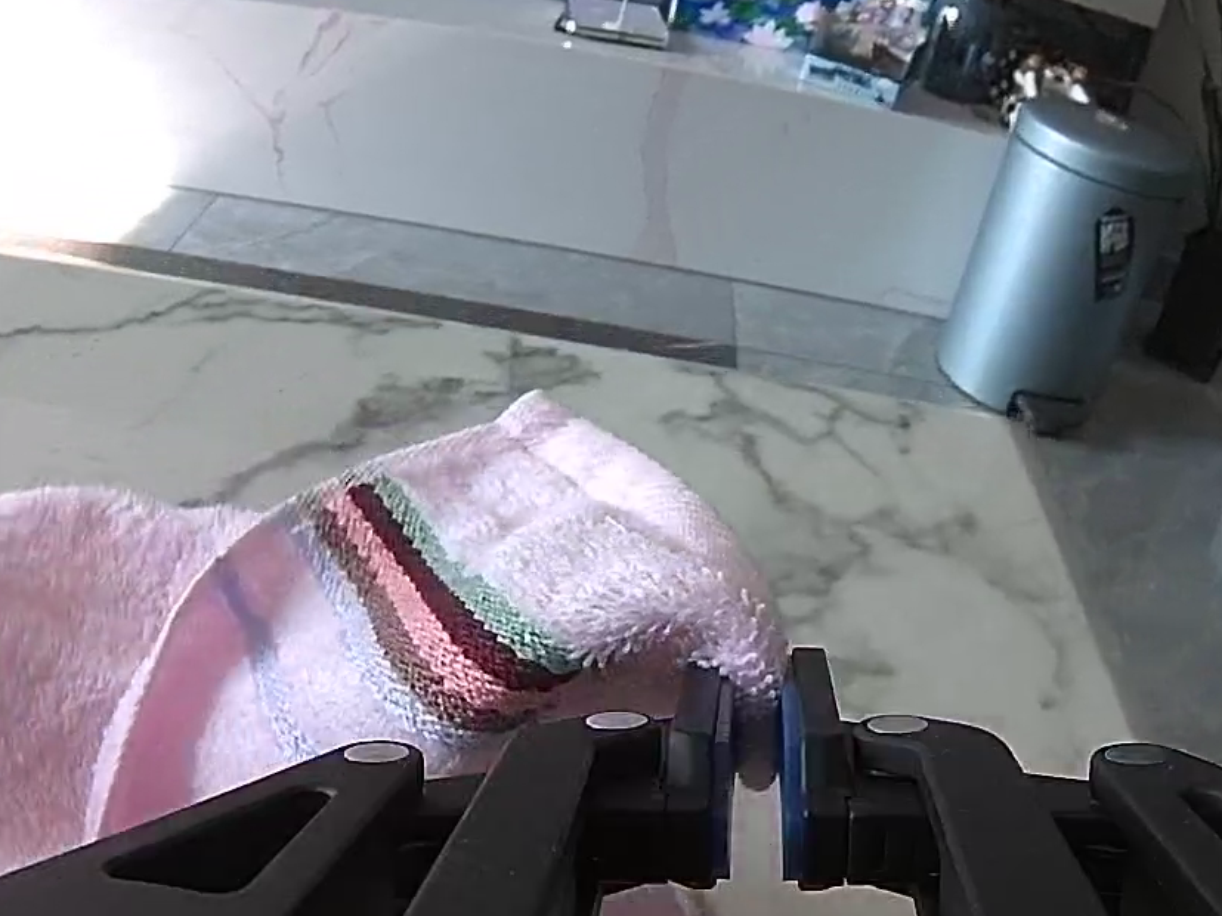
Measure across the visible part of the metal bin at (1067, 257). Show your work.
Actual size ≈ 24.0 cm
Edges: (976, 229), (1146, 289)
Size in pixels = √((1146 − 976)² + (289 − 229)²) = 180 px
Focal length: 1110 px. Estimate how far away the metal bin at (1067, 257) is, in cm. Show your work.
Distance = focal length × actual size / size in pixels = 1110 × 24.0 / 180 = 148.0 cm
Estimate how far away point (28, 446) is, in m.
0.410
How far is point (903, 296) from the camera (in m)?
1.637
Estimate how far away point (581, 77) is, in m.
1.441
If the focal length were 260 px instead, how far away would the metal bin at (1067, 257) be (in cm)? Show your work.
Distance = focal length × actual size / size in pixels = 260 × 24.0 / 180 = 34.7 cm
